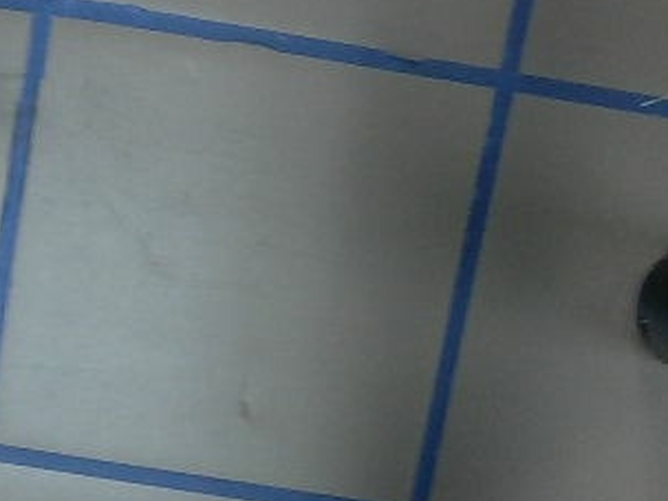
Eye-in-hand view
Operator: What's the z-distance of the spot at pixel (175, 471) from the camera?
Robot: Roughly 21.6 inches.
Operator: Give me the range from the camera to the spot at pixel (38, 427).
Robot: Roughly 21.1 inches.
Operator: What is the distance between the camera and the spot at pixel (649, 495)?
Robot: Roughly 22.7 inches.
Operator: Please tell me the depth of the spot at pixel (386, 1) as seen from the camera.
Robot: Roughly 20.5 inches.
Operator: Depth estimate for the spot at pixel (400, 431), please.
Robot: Roughly 21.9 inches.
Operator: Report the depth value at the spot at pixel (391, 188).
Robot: Roughly 21.1 inches.
